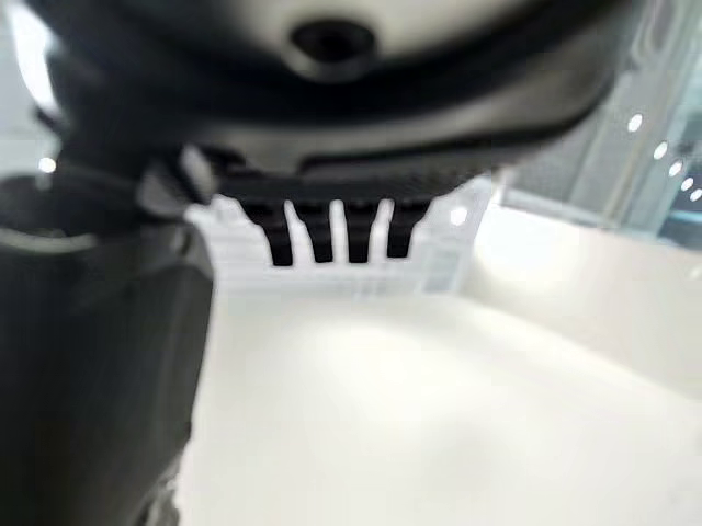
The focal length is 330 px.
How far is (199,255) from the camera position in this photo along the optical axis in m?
0.069

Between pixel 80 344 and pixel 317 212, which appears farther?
pixel 317 212

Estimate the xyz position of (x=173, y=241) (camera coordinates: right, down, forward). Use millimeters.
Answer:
(-34, -6, 64)

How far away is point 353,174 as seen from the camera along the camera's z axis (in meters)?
0.065

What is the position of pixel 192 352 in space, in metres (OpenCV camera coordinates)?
(-0.033, 0.017, 0.070)

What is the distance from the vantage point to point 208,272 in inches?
2.86

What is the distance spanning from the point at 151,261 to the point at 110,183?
0.015m

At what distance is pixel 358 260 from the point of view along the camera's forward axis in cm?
15.0

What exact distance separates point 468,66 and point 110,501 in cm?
9.9

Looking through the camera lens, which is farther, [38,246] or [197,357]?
[197,357]

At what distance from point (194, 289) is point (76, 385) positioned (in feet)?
0.081

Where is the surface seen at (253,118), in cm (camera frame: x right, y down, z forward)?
(-1.5, -2.5, 5.1)

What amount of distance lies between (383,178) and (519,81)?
27 millimetres

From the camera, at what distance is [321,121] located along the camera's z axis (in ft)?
0.172

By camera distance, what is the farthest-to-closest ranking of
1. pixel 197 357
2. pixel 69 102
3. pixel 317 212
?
1. pixel 317 212
2. pixel 197 357
3. pixel 69 102

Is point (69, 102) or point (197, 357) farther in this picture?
point (197, 357)

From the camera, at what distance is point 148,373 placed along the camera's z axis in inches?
2.47

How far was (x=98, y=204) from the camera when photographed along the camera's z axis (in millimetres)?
57

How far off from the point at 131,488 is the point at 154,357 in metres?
0.029

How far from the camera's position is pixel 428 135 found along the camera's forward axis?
5.4cm

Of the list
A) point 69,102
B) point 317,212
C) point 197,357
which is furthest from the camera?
point 317,212

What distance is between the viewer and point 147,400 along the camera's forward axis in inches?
2.52
